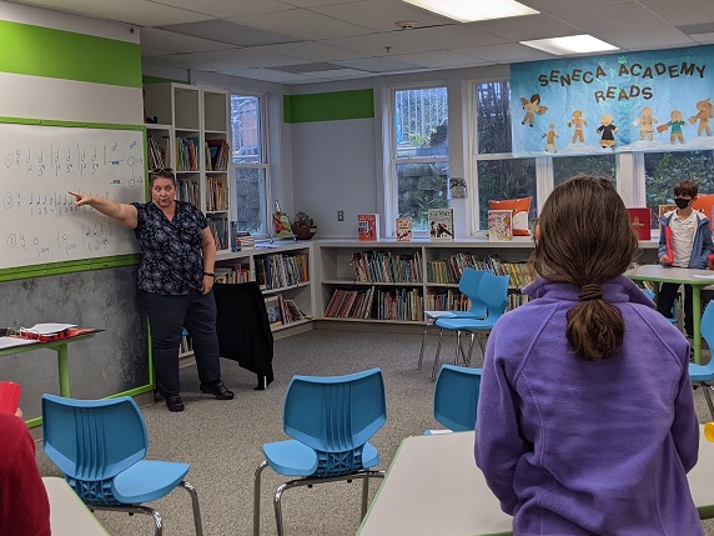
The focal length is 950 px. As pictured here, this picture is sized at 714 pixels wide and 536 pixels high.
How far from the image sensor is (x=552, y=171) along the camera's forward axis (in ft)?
30.7

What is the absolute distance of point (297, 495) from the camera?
4680 mm

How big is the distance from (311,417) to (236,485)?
155 centimetres

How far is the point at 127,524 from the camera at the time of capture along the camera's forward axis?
14.3ft

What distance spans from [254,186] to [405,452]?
7.67 meters

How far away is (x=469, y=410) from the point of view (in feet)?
11.4

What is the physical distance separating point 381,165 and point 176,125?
2812 mm

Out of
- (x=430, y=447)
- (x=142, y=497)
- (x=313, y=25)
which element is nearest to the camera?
(x=430, y=447)

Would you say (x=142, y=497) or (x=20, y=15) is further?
(x=20, y=15)

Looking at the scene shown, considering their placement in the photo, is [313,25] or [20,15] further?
[313,25]

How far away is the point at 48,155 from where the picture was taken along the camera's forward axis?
5.84 m

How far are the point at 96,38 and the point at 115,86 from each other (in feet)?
1.16

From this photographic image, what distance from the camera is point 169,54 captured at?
7.96m

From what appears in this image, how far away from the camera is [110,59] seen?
6396 mm

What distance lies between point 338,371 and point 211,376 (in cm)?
124

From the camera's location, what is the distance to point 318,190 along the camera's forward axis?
10.4m

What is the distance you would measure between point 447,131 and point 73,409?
7162 mm

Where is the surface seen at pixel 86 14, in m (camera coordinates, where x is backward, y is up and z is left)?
(-6.10, 1.66, 1.77)

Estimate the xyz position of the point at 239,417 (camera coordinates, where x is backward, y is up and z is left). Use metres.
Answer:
(-6.19, -0.97, 0.77)

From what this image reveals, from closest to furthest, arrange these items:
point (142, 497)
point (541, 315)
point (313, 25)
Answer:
point (541, 315) → point (142, 497) → point (313, 25)

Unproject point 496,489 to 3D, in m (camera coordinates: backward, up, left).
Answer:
(-1.86, -0.42, -0.27)

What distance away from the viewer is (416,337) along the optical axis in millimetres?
9174
